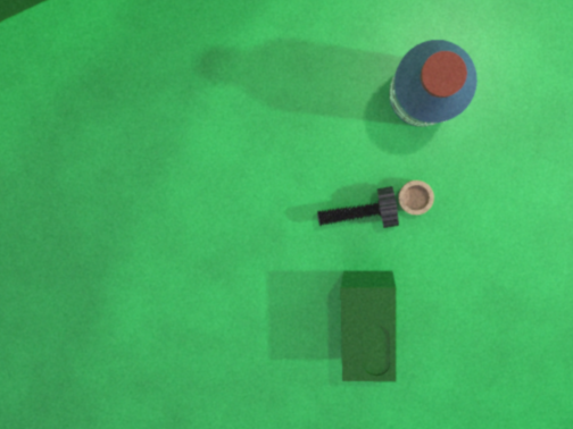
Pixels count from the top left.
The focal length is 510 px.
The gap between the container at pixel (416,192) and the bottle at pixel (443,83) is 5.1 cm.
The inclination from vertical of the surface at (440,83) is 90°.
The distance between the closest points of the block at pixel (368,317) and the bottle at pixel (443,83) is 14.4 cm.
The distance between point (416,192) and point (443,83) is 16.4 cm.
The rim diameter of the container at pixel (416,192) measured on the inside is 2.4 cm.
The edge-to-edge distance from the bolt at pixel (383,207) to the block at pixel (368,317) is 4.6 cm.
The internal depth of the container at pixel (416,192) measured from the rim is 1.5 cm.
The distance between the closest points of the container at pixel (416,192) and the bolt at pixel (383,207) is 0.4 cm.
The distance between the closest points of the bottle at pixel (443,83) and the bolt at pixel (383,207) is 6.0 cm.
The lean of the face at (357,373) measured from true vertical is 89°.
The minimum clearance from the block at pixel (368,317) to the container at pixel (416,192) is 6.2 cm.
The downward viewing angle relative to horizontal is 78°.
